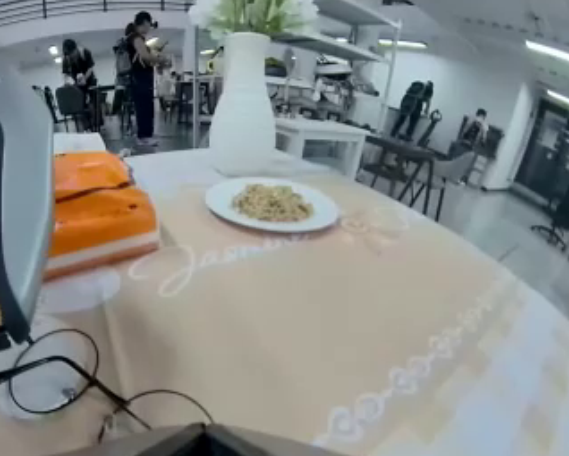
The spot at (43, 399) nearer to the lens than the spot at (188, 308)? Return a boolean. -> true
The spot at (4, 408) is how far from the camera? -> 0.067 meters
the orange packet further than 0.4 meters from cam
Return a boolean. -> false
